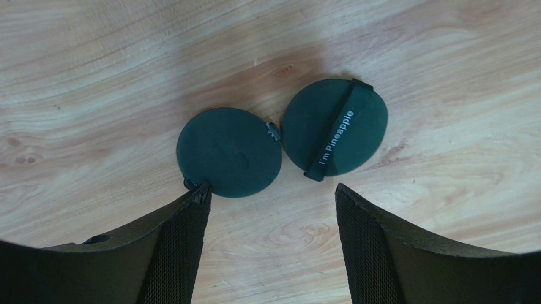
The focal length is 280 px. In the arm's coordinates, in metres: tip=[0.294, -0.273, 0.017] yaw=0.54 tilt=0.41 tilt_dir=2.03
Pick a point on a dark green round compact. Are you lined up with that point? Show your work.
Dark green round compact: at (228, 146)
Going straight down, the gripper lands at: (272, 182)
Error right in the picture ≈ -0.023 m
Error up in the picture ≈ 0.026 m
Picture right, in the arm's axes = (cos(yaw), sin(yaw)) = (cos(0.54), sin(0.54)) = (0.858, 0.514)
Picture up, in the arm's axes = (-sin(yaw), cos(yaw)) = (-0.514, 0.858)
Move = error right × picture right + error up × picture up = -0.023 × (0.858, 0.514) + 0.026 × (-0.514, 0.858) = (-0.033, 0.010) m
New position = tip + move = (0.294, -0.273) + (-0.033, 0.010) = (0.261, -0.263) m
Length of the move = √((-0.033)² + 0.010²) = 0.034 m
Lined up (within 0.02 m)? 0.034 ≥ 0.02, so no
